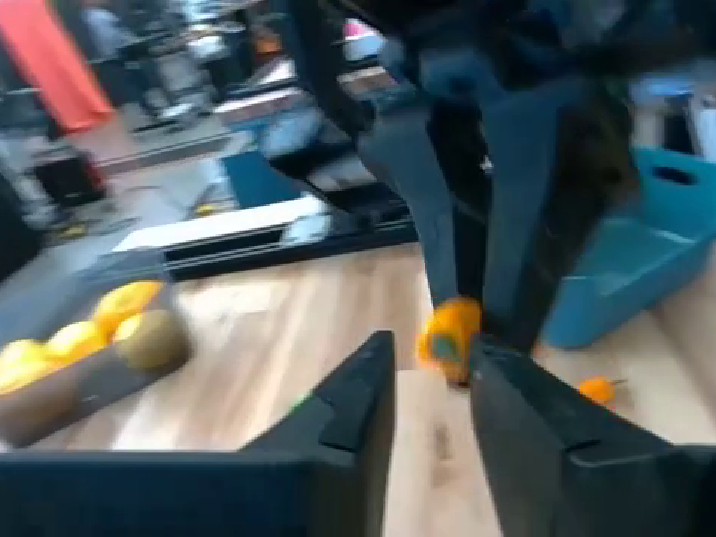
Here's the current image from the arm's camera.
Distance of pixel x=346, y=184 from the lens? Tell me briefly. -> The camera sees pixel x=346, y=184 at a depth of 20.3 centimetres.
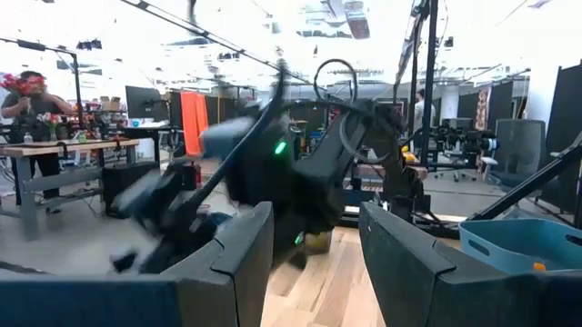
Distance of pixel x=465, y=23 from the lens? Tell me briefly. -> The camera sees pixel x=465, y=23 at a depth of 450.5 centimetres.
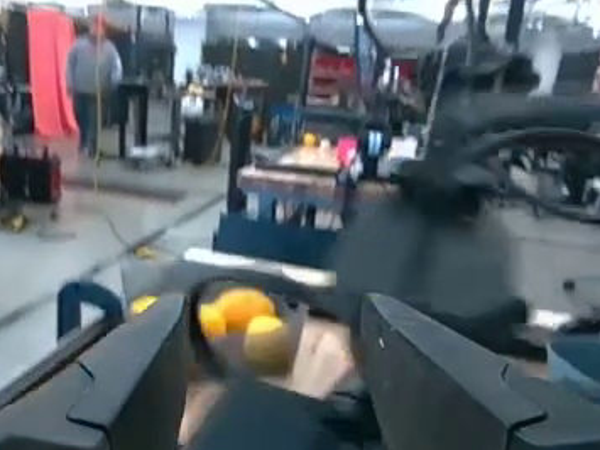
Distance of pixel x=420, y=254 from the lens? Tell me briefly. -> The camera sees pixel x=420, y=254 at a depth of 20.5 centimetres.
